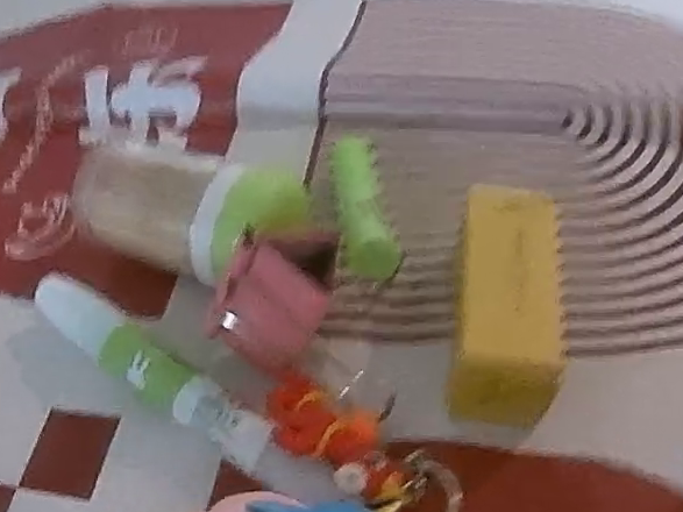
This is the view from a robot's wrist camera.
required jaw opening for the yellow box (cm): 3.2
